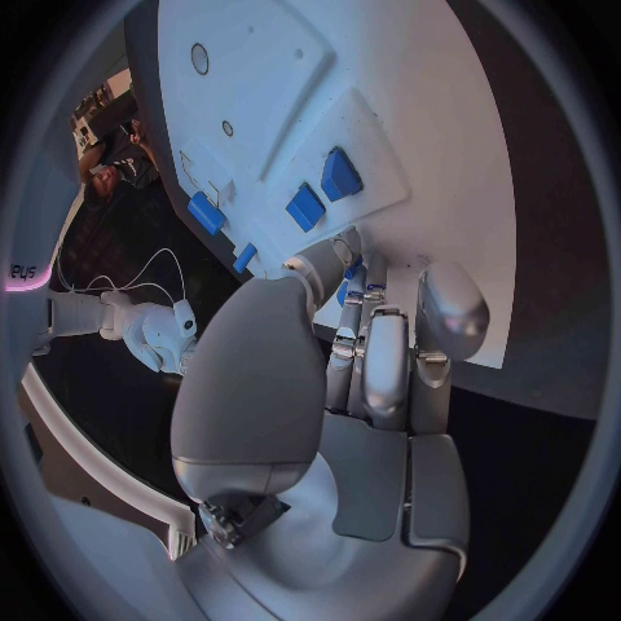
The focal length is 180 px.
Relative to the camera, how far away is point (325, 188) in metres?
0.08

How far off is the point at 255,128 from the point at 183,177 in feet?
0.85

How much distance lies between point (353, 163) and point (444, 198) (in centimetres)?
5.1

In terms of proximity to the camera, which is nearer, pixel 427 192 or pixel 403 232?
pixel 427 192

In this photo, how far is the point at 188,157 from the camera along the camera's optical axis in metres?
0.14

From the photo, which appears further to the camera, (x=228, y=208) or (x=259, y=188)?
(x=228, y=208)

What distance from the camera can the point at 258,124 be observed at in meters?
0.09

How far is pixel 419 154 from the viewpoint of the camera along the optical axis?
63mm

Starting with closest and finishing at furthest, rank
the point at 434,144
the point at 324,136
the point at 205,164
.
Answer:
the point at 434,144 < the point at 324,136 < the point at 205,164

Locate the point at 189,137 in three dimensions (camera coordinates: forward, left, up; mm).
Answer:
(125, 131, 148)

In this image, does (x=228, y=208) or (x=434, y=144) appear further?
(x=228, y=208)

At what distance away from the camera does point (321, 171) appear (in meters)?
0.10

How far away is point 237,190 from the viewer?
177 mm

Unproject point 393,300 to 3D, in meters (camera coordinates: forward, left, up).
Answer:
(0.168, -0.082, 0.009)

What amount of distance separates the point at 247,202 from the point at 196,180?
0.09 metres

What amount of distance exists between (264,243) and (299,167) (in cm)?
14.6

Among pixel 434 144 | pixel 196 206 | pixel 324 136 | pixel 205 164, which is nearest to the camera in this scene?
pixel 434 144

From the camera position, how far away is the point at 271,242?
0.733ft

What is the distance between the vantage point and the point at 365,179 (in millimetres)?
83

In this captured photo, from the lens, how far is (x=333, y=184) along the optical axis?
7.8cm

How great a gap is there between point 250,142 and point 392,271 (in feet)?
0.46

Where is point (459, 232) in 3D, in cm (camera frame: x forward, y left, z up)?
(7.7, -8.5, 3.7)

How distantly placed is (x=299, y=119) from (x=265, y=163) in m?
0.05
